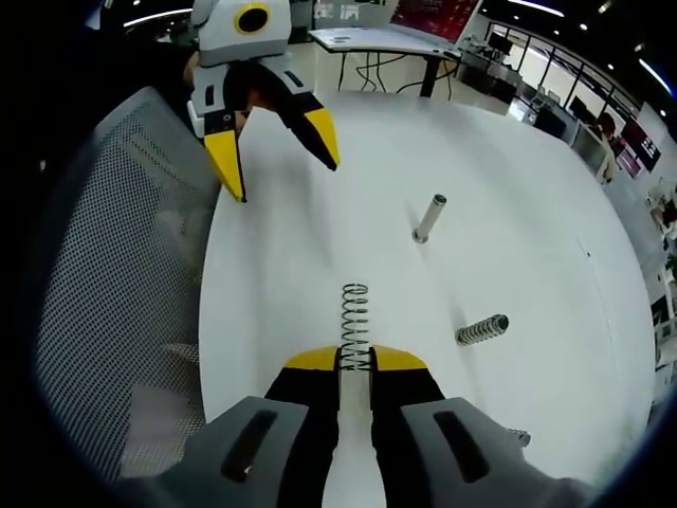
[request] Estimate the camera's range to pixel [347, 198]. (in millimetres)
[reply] 242 mm
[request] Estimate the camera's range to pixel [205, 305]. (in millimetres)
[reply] 170 mm
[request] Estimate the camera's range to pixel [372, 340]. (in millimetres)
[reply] 167 mm
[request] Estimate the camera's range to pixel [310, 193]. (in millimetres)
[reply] 244 mm
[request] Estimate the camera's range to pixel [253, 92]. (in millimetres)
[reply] 165 mm
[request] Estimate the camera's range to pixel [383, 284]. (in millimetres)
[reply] 193 mm
